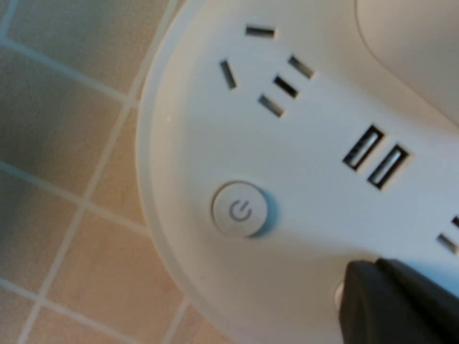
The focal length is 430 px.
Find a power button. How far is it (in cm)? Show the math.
Pixel: (240, 209)
Edges: (240, 181), (240, 237)
Size in pixels = 237 - 181 = 56 px
True size ~ 1.6 cm
Depth = focal length * true size / size in pixels = 430 * 1.6 / 56 = 12.3 cm
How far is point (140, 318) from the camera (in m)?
0.159
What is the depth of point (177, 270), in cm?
12.8
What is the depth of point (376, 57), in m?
0.115
